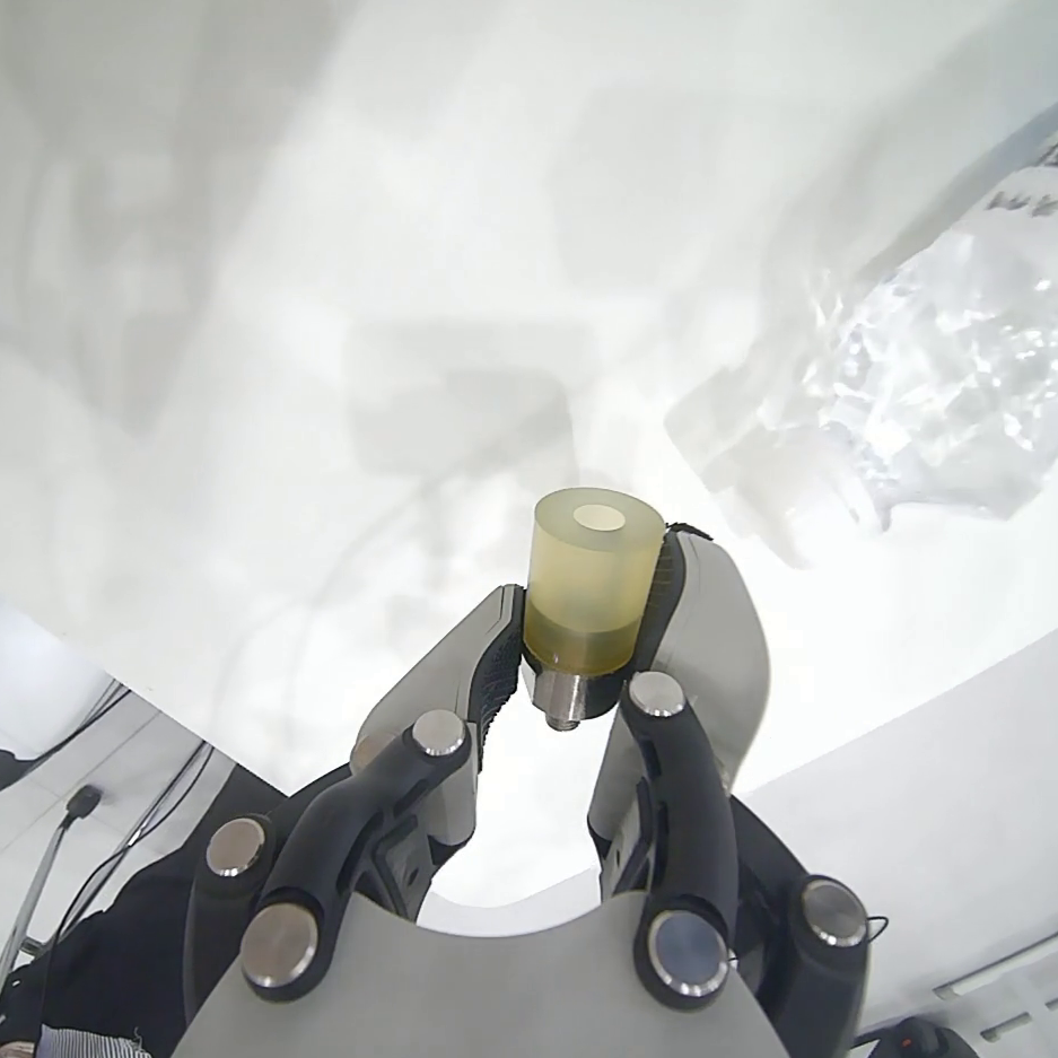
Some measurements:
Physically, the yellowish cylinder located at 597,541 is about 37 mm in length.
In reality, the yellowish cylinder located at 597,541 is 23 mm wide.
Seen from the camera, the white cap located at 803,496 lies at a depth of 127 mm.
